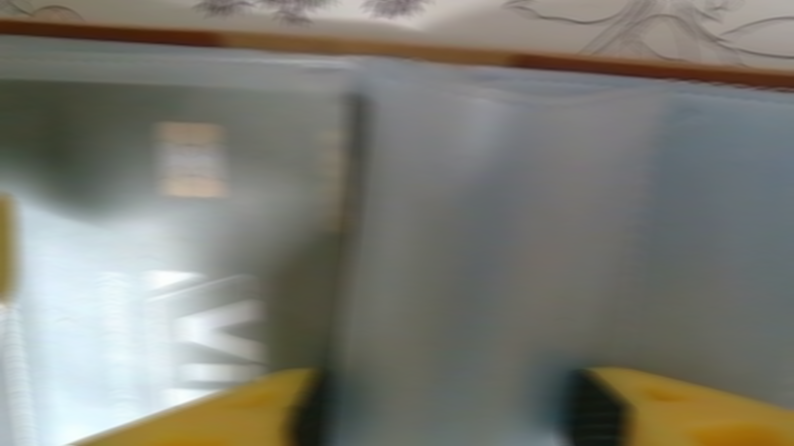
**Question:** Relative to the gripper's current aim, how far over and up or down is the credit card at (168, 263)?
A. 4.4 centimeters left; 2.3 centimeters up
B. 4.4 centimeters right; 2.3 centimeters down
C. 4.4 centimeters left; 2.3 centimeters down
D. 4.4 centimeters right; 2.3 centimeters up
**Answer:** A

